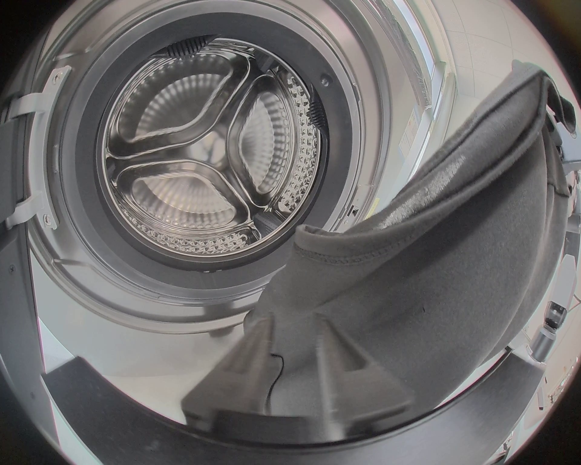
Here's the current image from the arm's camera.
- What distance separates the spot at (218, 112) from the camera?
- Around 29.0 centimetres
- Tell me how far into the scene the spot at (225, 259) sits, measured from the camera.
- Around 24.8 centimetres
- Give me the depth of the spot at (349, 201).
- Around 23.3 centimetres
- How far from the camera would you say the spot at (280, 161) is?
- Around 46.1 centimetres
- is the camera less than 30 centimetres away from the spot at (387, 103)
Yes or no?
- Yes
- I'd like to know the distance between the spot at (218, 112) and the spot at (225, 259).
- Around 33.2 centimetres
